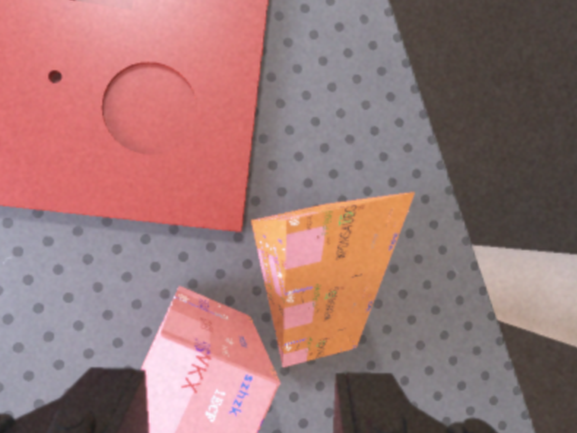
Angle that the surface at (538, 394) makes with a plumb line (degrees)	0
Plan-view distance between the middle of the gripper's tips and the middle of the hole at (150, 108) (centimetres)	10.5
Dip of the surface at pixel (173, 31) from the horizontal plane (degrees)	0
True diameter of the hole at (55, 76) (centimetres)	0.7
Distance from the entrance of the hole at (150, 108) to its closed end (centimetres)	0.4
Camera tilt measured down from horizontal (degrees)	82
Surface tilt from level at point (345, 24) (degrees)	0
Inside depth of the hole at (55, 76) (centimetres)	0.6
